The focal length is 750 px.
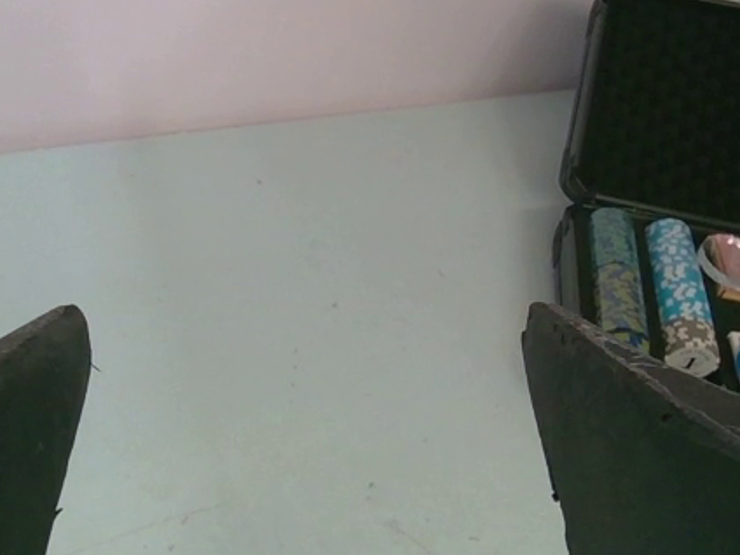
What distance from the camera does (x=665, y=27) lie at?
69.0cm

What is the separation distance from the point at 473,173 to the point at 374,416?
308mm

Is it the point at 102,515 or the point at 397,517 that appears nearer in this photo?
the point at 102,515

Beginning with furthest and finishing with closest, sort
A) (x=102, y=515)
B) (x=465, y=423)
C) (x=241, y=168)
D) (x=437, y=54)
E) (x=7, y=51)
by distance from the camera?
(x=437, y=54) > (x=241, y=168) > (x=7, y=51) > (x=465, y=423) > (x=102, y=515)

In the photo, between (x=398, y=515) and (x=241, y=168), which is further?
(x=241, y=168)

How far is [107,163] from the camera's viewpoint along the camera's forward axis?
69.3 centimetres

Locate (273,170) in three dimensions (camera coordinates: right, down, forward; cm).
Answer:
(-9.6, -10.5, 72.3)

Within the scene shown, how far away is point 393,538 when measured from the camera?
20.00 inches

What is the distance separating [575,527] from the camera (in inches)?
5.03

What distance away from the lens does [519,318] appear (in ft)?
2.14

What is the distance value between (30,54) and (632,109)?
539 millimetres

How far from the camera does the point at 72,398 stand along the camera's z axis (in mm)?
136

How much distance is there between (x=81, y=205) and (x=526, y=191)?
1.409ft

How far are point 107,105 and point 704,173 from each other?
0.55 m

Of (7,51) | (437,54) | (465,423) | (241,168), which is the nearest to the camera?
(465,423)

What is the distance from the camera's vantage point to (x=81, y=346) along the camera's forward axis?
0.471 feet

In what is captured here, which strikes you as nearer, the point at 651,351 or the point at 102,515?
the point at 102,515

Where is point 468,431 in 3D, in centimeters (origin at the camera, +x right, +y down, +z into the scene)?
(7.2, 11.4, 57.1)

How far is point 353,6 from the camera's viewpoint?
2.320ft

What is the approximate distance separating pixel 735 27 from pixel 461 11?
0.25m

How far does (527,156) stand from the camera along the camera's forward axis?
799 mm

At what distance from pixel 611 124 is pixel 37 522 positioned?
653 mm

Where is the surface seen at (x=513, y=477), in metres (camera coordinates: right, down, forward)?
(0.101, 0.142, 0.553)
